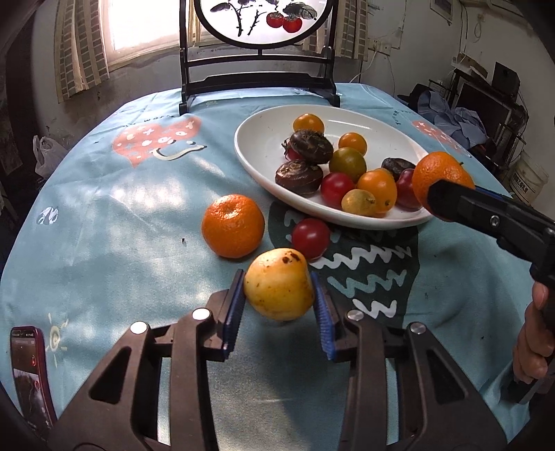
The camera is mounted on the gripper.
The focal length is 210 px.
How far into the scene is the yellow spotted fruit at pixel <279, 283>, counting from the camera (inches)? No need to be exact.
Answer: 4 in
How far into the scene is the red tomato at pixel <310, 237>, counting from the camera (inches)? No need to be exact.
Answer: 6 in
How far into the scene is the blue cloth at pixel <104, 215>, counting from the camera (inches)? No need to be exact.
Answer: 7 in
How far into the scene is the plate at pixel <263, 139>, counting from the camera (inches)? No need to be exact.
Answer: 10 in
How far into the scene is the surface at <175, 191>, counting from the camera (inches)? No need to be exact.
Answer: 8 in
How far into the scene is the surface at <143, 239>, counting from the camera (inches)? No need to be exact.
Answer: 6 in
